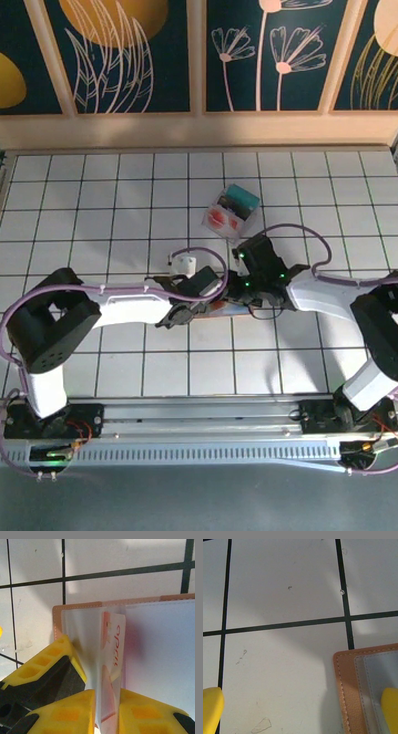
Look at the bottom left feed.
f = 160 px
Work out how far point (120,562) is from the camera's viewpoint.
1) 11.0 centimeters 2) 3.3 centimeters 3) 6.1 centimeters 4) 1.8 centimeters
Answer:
1)
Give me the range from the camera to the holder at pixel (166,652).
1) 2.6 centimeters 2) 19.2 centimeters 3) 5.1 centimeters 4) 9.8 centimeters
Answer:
4)
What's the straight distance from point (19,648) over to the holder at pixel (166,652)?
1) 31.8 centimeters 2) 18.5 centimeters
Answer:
2)
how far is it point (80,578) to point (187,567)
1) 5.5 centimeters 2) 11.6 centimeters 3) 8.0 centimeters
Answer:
3)
